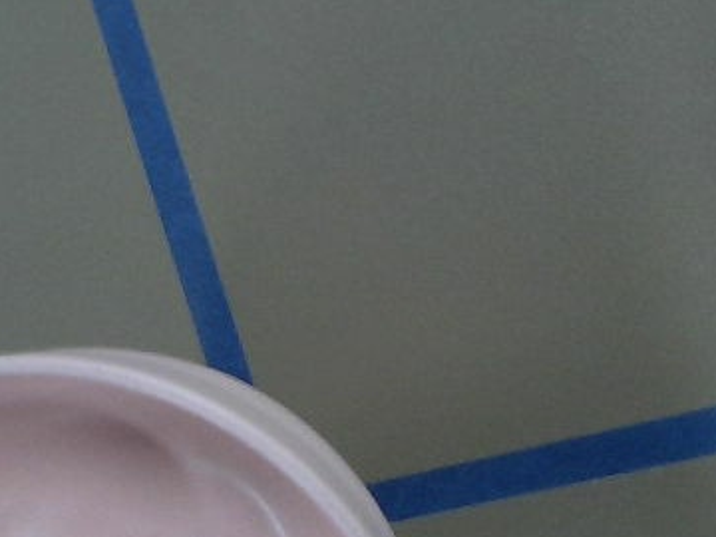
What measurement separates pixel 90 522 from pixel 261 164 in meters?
0.087

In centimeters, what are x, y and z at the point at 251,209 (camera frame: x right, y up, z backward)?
(-2.5, 1.4, -21.9)

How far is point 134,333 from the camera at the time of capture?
0.230 m

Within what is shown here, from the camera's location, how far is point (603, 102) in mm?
197

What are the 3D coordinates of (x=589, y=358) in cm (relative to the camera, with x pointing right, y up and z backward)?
(5.1, -2.0, -20.7)

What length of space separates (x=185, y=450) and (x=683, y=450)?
4.27 inches

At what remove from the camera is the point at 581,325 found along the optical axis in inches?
8.10

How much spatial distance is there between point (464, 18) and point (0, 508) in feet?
0.470

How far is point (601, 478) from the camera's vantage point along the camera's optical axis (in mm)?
212

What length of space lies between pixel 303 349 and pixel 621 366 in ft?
0.239

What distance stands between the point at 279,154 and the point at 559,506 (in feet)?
0.340

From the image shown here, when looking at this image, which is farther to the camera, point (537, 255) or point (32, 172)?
point (32, 172)

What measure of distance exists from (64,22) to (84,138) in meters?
0.029

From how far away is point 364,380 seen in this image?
0.219 meters

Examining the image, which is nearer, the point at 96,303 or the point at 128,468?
the point at 128,468

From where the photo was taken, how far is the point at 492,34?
0.657ft

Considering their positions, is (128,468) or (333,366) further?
(333,366)

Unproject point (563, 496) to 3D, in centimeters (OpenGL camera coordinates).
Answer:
(4.7, -5.2, -21.4)

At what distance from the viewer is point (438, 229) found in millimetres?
209

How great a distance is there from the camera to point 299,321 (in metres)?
0.220

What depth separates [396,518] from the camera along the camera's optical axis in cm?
22.4
